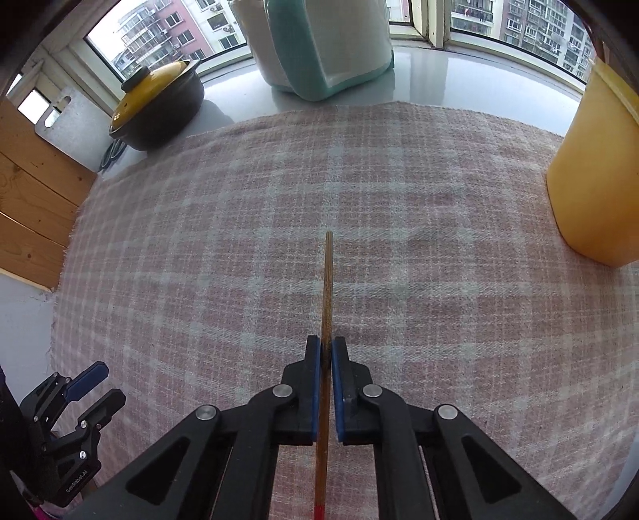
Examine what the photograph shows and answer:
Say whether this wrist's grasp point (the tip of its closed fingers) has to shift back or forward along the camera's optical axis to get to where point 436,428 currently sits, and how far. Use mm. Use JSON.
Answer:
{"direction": "back", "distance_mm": 72}

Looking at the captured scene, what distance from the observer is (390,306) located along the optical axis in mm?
146

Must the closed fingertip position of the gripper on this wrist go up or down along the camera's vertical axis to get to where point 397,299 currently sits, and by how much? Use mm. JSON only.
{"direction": "up", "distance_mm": 24}

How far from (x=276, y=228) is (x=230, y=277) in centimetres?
5.1

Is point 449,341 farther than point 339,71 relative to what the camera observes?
No

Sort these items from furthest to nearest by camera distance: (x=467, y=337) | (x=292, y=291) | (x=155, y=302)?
(x=155, y=302), (x=292, y=291), (x=467, y=337)

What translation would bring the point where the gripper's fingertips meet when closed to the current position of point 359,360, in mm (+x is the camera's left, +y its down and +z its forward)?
(-22, 13, 12)

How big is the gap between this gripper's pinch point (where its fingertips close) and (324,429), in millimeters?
46

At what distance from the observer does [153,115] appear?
21.1cm

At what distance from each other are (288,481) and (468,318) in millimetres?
164

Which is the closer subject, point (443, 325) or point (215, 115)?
point (443, 325)

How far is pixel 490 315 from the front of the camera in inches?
5.12

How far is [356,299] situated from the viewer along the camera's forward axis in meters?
0.15

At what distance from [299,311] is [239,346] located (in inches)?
1.96

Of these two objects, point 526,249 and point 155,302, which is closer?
point 526,249

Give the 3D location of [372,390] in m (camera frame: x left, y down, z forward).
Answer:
(-0.017, 0.037, 0.075)

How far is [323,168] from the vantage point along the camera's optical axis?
18.4cm

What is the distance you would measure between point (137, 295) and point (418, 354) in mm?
251

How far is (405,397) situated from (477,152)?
20.2 centimetres

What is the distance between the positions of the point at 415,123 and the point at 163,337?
29.3 cm

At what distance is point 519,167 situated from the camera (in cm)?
14.9

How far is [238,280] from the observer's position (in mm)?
173

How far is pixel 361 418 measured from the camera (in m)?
0.07

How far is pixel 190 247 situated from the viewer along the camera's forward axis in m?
0.19

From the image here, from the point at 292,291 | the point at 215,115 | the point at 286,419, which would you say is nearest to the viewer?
the point at 286,419

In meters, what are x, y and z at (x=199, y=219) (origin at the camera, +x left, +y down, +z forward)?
(0.110, -0.054, 0.199)

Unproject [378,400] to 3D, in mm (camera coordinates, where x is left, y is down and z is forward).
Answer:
(-18, 39, 70)
